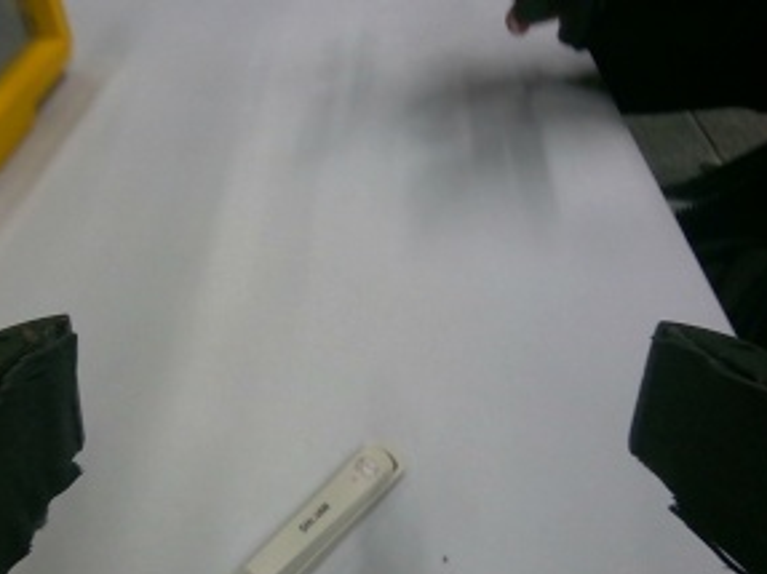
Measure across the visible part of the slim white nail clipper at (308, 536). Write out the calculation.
Actual size ~ 1.4 cm
Endpoints: (290, 518), (324, 552)
Apparent size = sqrt((324 - 290)**2 + (552 - 518)**2) = 48 px
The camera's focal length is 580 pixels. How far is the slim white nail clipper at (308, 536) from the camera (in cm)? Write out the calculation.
Depth = focal length * actual size / apparent size = 580 * 1.4 / 48 = 16.9 cm
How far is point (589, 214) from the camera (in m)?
0.283
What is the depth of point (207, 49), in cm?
40.6
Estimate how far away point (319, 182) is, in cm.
30.0
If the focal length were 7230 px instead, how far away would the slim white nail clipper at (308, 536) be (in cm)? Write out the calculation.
Depth = focal length * actual size / apparent size = 7230 * 1.4 / 48 = 210.9 cm
